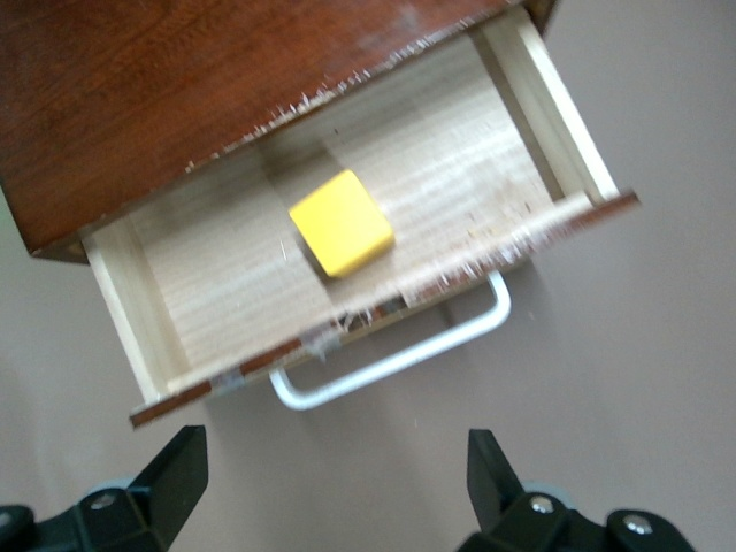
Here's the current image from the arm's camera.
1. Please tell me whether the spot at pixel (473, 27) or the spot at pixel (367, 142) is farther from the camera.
The spot at pixel (367, 142), by depth.
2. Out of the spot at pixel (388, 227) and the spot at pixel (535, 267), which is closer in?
The spot at pixel (388, 227) is closest.
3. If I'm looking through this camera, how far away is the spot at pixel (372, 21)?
Close to 24.5 cm.
